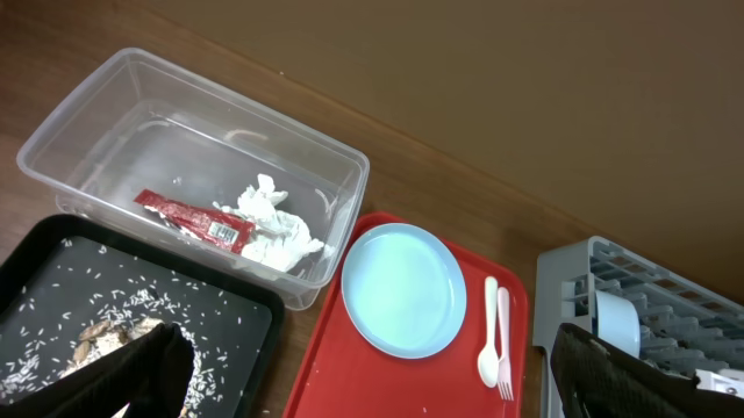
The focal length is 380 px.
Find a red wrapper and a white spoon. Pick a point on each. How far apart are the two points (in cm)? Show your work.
Red wrapper: at (217, 226), depth ≈ 44.4 cm
White spoon: at (486, 358), depth ≈ 51.9 cm
Offset across the image ≈ 38.7 cm
Depth offset = 51.9 − 44.4 = 7.5 cm
Distance = √(offset across the image² + depth offset²) = √(38.7² + 7.5²) = 39.4 cm
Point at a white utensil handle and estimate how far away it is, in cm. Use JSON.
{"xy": [502, 289], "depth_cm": 58.0}
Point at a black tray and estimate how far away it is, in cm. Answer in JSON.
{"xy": [58, 260], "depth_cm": 40.5}
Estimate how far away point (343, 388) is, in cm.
45.0
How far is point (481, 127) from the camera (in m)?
0.606
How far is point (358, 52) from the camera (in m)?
0.552
